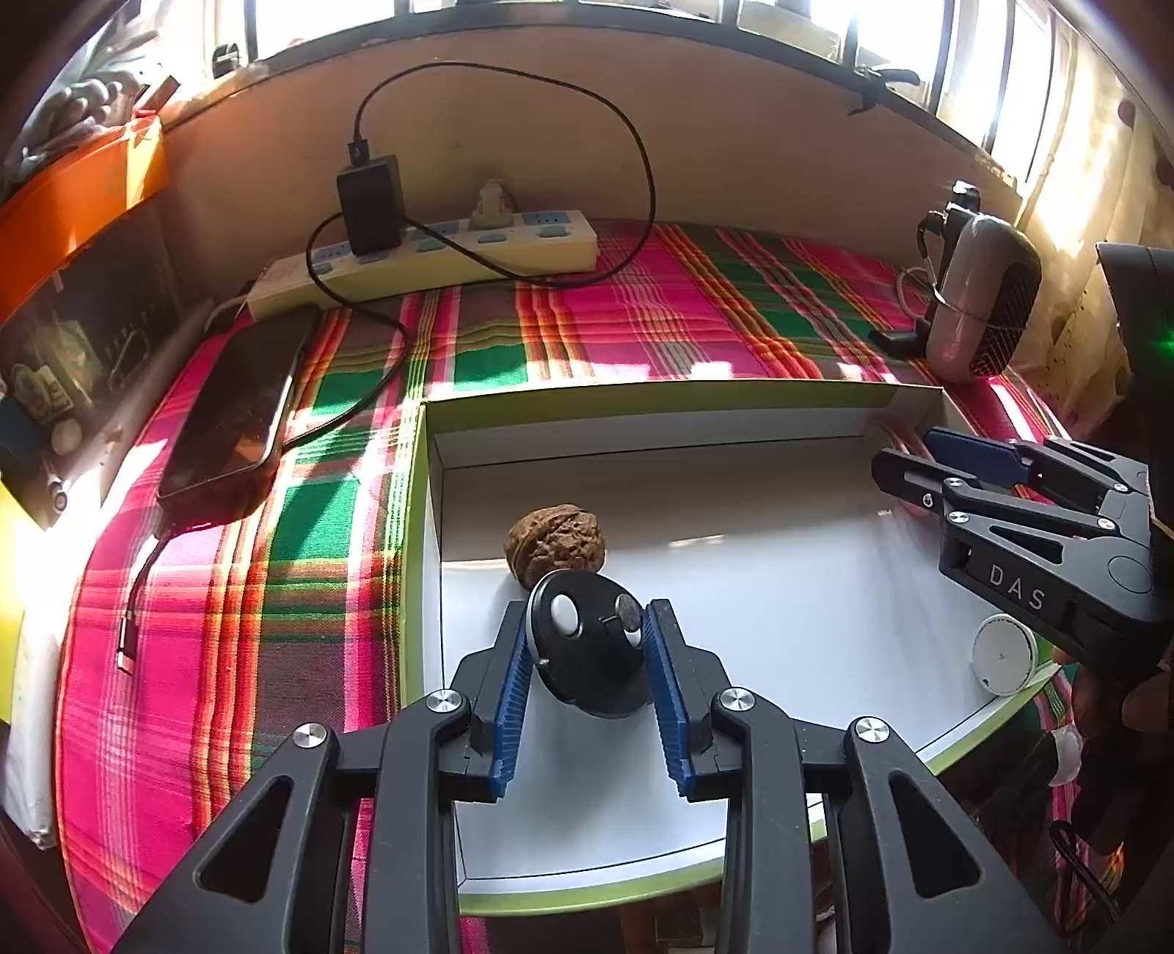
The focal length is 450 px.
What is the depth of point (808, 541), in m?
0.16
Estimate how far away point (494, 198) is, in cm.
27.0
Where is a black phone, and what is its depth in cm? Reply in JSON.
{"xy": [235, 411], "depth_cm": 17.4}
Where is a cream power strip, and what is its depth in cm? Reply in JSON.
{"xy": [440, 257], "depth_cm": 25.3}
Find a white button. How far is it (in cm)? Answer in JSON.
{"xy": [588, 645], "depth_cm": 10.5}
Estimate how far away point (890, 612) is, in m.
0.14
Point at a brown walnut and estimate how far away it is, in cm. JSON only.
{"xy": [556, 543], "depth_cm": 12.5}
